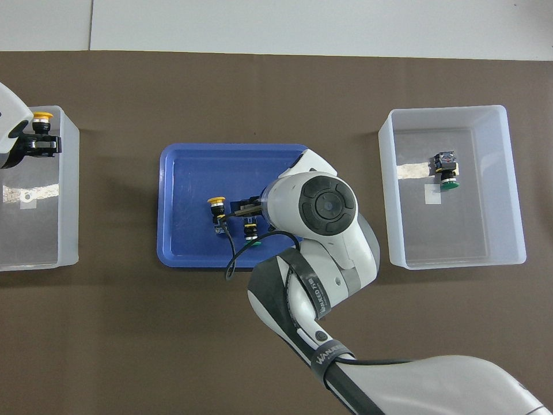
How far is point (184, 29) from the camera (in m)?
0.94
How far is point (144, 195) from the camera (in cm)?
88.4
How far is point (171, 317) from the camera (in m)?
0.85
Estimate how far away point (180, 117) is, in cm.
90.4
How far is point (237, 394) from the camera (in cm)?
82.4
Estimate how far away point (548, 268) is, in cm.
86.2
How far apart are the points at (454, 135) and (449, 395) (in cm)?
69.0
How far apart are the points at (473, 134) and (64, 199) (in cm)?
89.8
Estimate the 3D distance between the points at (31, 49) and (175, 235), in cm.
56.2
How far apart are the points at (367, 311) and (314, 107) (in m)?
0.47
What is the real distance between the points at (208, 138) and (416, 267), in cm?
54.1
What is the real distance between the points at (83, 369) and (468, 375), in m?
0.74
